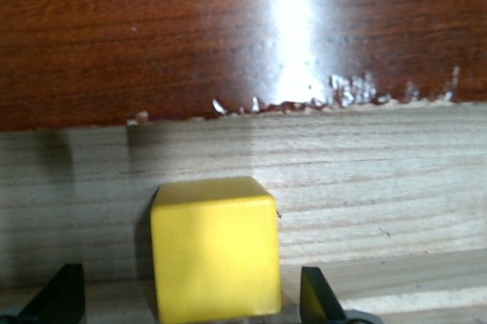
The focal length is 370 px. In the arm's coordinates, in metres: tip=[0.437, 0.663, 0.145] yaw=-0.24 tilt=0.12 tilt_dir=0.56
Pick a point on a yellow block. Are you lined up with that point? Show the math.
Yellow block: pixel (215, 247)
Going straight down, the gripper lands at: (195, 275)
Error right in the picture ≈ 0.008 m
Error up in the picture ≈ 0.017 m
Picture right, in the arm's axes = (cos(yaw), sin(yaw)) = (cos(-0.24), sin(-0.24)) = (0.971, -0.238)
Picture up, in the arm's axes = (-sin(yaw), cos(yaw)) = (0.238, 0.971)
Move = error right × picture right + error up × picture up = 0.008 × (0.971, -0.238) + 0.017 × (0.238, 0.971) = (0.012, 0.015) m
Target = tip + move = (0.437, 0.663) + (0.012, 0.015) = (0.449, 0.678) m
Distance to move = √(0.012² + 0.015²) = 0.019 m
Lined up (within 0.02 m)? 0.019 < 0.02, so yes
